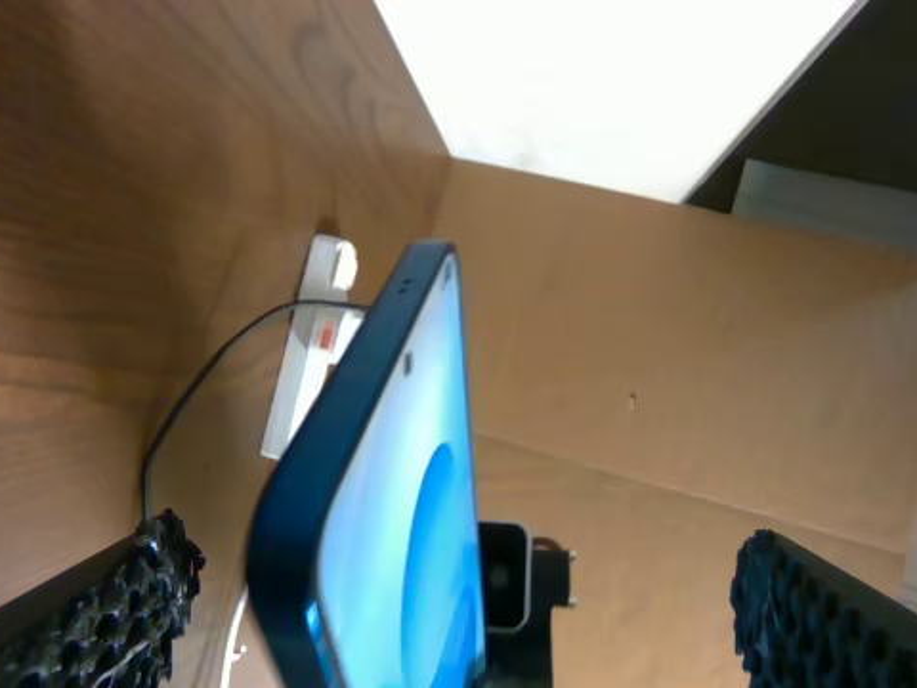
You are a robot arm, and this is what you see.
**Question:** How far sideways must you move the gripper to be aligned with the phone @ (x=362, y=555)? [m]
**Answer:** left: 0.012 metres

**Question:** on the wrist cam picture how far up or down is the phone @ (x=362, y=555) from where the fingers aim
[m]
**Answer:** up: 0.017 metres

